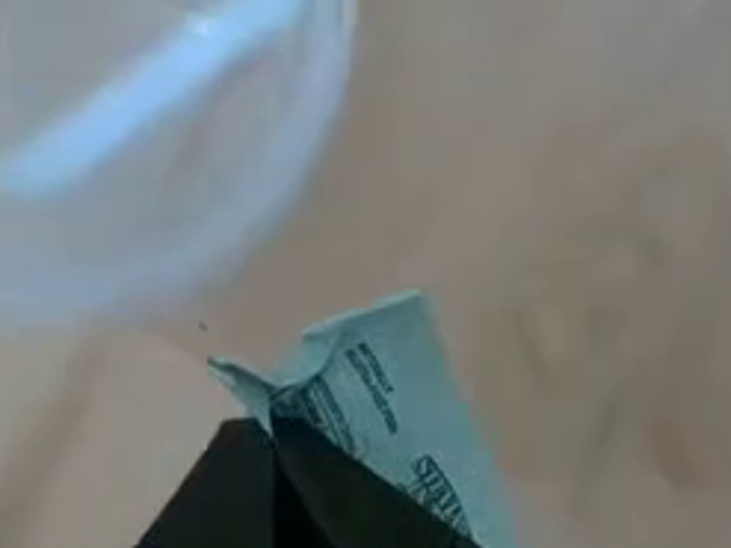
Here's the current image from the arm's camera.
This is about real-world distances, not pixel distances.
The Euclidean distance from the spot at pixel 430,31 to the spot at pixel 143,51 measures 0.06 m.
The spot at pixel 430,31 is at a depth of 0.20 m.
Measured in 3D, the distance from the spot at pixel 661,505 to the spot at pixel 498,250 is 0.06 m.
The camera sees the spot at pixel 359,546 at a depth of 0.08 m.
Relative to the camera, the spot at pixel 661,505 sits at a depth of 0.21 m.
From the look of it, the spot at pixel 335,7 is 0.20 m from the camera.
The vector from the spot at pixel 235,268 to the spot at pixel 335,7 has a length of 0.06 m.
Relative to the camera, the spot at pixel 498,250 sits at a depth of 0.20 m.
